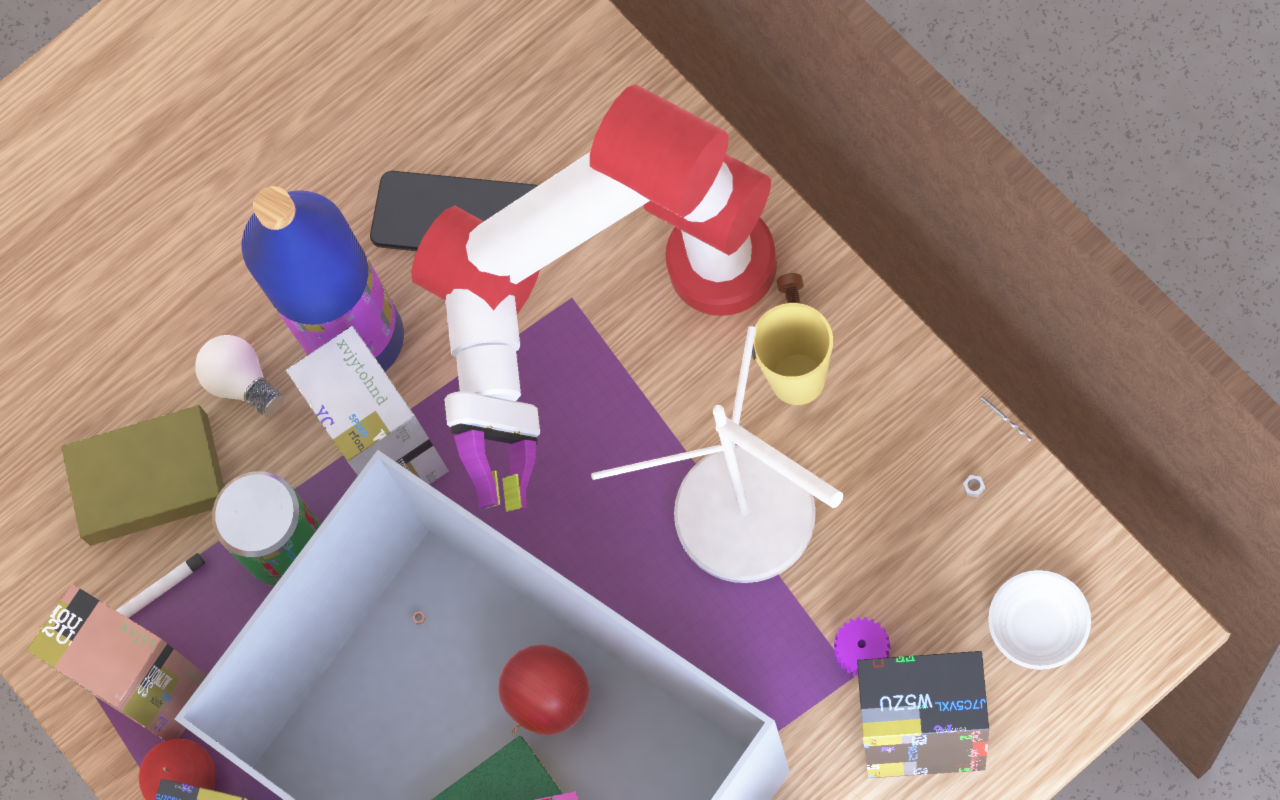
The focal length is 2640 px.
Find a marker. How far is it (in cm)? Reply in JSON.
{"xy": [161, 586], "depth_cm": 227.5}
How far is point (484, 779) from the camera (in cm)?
217.0
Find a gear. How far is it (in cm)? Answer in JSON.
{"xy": [858, 638], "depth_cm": 218.4}
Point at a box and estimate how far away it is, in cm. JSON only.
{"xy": [363, 407], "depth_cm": 214.9}
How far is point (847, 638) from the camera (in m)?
2.185
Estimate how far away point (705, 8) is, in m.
2.472
